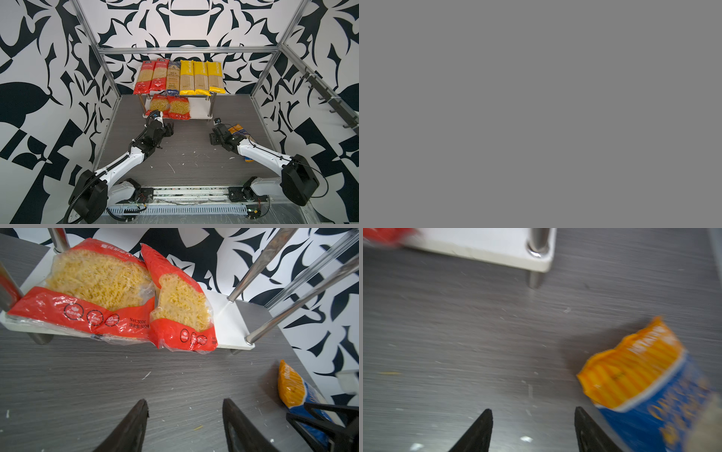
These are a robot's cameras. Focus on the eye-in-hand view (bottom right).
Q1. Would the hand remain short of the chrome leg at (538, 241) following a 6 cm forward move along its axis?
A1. Yes

